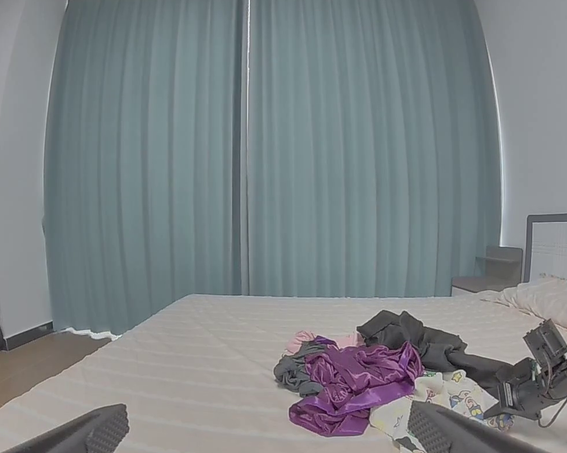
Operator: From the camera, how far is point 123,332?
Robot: The camera is 76.5 in from point 123,332.
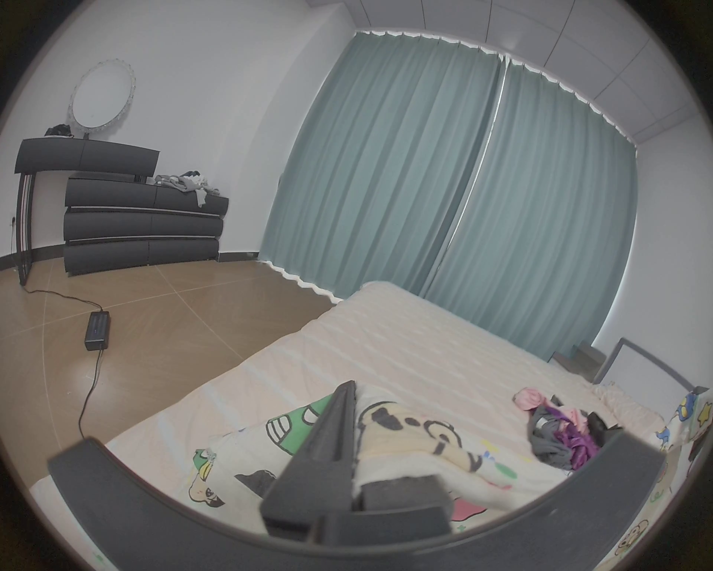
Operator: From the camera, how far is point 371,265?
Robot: The camera is 61.1 in from point 371,265.
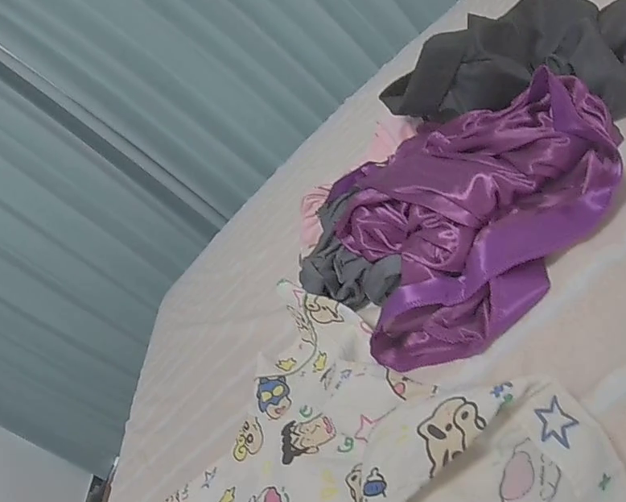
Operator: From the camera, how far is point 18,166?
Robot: The camera is 56.6 in from point 18,166.
